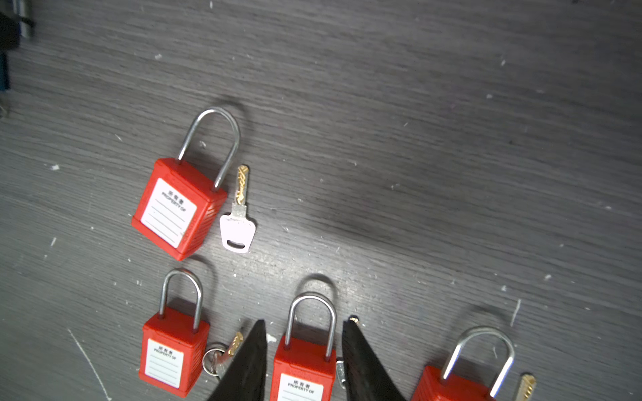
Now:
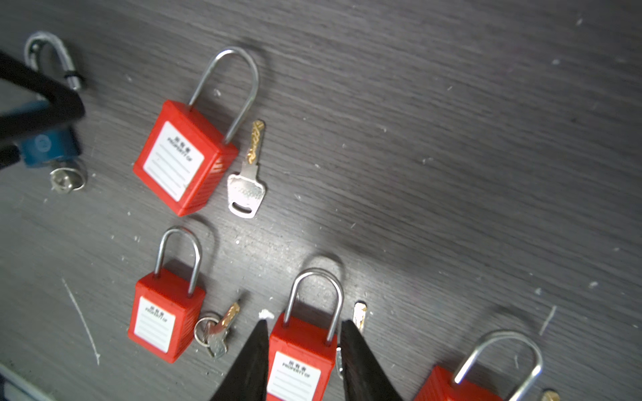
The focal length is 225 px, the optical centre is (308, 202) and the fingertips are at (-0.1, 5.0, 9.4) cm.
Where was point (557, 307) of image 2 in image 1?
[521, 300]
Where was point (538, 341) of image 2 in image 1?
[509, 332]
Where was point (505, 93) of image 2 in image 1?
[451, 125]
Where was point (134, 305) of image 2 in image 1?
[142, 347]
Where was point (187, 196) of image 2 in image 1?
[184, 242]
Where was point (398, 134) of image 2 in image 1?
[367, 166]
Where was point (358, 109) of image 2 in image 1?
[330, 148]
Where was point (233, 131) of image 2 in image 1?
[221, 178]
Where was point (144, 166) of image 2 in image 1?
[142, 220]
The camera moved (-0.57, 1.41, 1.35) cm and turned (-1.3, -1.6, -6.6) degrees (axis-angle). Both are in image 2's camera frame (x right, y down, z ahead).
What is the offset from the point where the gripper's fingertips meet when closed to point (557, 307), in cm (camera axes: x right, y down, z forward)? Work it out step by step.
Match in image 1: (521, 300)
Lens distortion: small
With the camera's turn undone = (521, 300) rotated by (1.3, 1.6, 6.6) degrees = (518, 321)
Parallax in x = 518 − 557 = -39 px
Pixels from centre = 518 − 308 = 210 px
Depth = (focal length × move right − pixels from centre × move ahead) / parallax = (225 × (-0.57) − 210 × 1.35) / (-39) = (-128.25 − 283.5) / (-39) = -411.75 / (-39) = 10.6 cm
Right of the camera ≈ 11.8 cm
Down from the camera ≈ 4.7 cm
From the fingertips = (right, down, depth) − fingertips = (11.8, 4.7, 10.6) − (-0.1, 5.0, 9.4) = (11.9, -0.3, 1.2) cm
Between the fingers? no
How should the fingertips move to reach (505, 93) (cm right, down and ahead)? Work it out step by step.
Match in image 1: (451, 125)
Lens distortion: small
With the camera's turn undone = (451, 125) rotated by (1.3, 1.6, 6.6) degrees = (470, 136)
Parallax in y = 136 − 93 = 43 px
Pixels from centre = 136 − 202 = -66 px
Depth = (focal length × move down − pixels from centre × move ahead) / parallax = (225 × 1.41 − (-66) × 1.35) / 43 = (317.25 − (-89.1)) / 43 = 406.35 / 43 = 9.5 cm
Right of the camera ≈ 8.4 cm
Down from the camera ≈ -4.3 cm
From the fingertips = (right, down, depth) − fingertips = (8.4, -4.3, 9.5) − (-0.1, 5.0, 9.4) = (8.5, -9.3, 0.1) cm
Between the fingers? no
